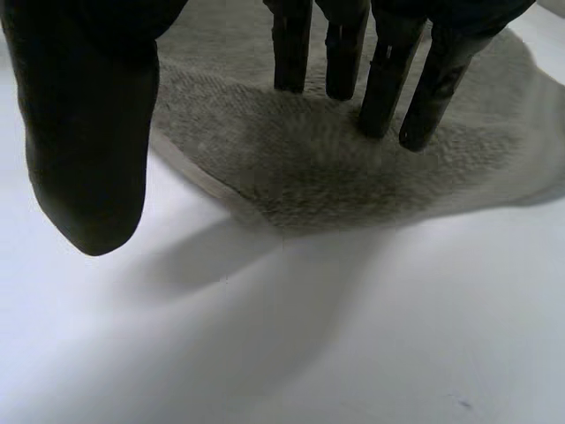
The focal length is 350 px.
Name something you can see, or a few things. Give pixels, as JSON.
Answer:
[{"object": "towel", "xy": [353, 168]}]

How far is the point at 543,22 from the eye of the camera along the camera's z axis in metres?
0.558
